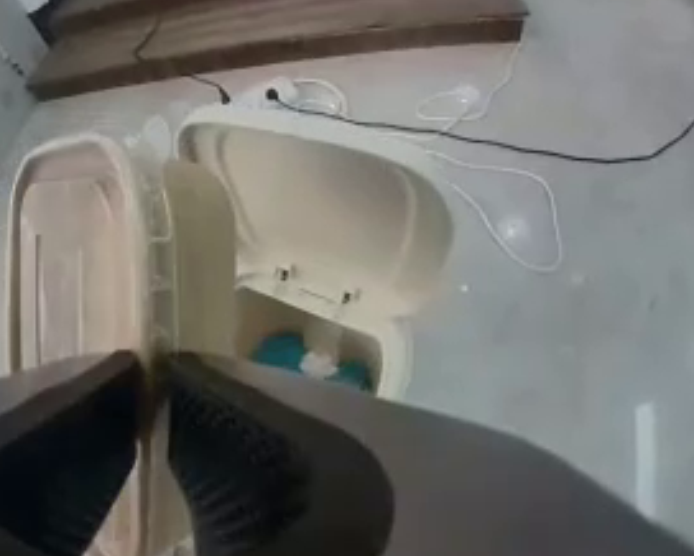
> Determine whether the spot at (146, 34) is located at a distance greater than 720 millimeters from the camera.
Yes.
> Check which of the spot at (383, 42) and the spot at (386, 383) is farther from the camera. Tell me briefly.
the spot at (383, 42)
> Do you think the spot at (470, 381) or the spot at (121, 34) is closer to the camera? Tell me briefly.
The spot at (470, 381) is closest.
